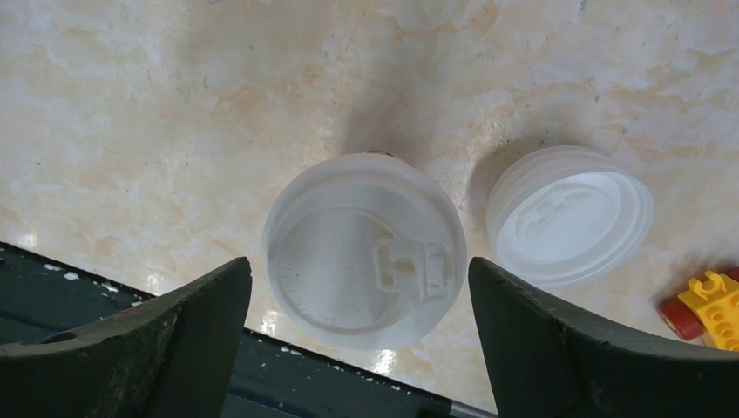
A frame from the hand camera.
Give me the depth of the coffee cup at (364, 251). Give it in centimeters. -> 15.4 cm
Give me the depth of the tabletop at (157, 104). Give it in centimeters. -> 25.7 cm
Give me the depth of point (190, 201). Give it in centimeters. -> 27.9 cm
